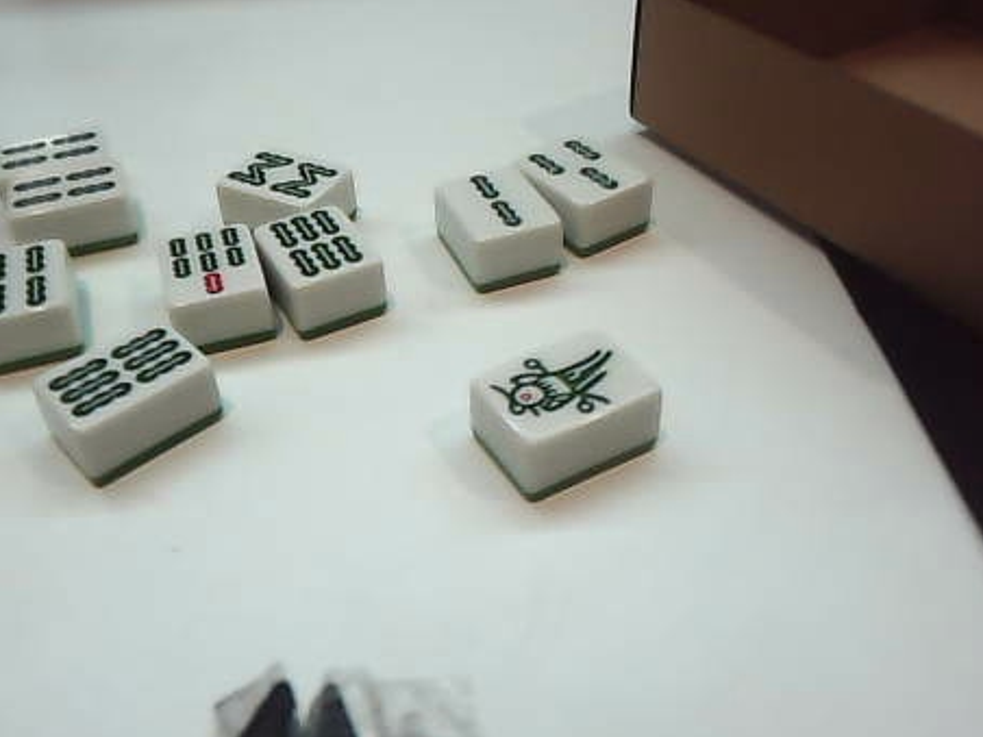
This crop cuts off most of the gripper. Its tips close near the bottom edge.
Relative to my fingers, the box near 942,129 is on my right.
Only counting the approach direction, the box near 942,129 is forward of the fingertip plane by 20.9 cm.
